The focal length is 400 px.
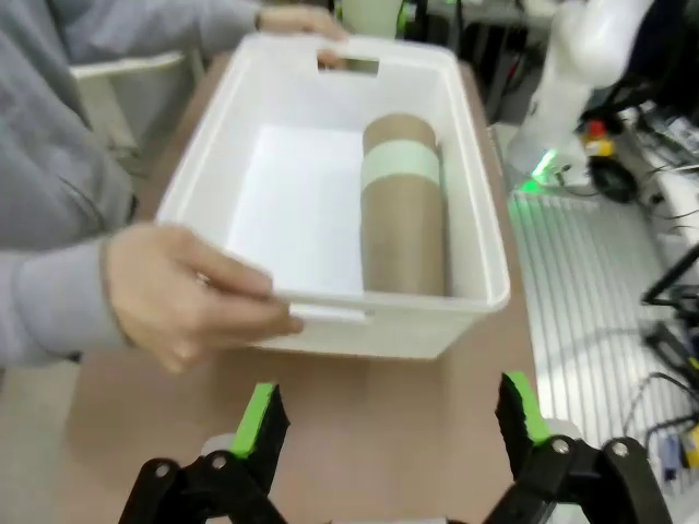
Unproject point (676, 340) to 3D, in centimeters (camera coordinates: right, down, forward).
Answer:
(64.1, 13.7, 58.1)

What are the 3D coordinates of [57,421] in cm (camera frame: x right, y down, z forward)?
(-114.8, 59.4, 116.8)

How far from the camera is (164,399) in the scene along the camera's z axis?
0.423 metres

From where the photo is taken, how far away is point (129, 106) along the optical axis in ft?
5.741

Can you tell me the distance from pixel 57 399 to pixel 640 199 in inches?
82.48

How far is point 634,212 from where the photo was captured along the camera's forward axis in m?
0.816

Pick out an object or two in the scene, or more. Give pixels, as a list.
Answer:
- basket (483, 234)

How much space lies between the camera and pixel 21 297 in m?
0.196

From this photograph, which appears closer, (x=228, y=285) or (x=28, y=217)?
(x=228, y=285)

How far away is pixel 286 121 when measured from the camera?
525 millimetres

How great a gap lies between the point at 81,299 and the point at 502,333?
46.8cm

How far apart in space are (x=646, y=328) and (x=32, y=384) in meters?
2.064

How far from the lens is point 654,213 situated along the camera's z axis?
0.853 m

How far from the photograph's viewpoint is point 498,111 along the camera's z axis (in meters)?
2.038

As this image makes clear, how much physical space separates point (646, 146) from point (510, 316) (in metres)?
0.746

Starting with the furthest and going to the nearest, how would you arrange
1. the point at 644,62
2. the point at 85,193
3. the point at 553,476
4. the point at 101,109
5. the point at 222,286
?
the point at 644,62, the point at 101,109, the point at 85,193, the point at 222,286, the point at 553,476

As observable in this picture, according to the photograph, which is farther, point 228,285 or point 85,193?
point 85,193

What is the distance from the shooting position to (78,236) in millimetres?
441
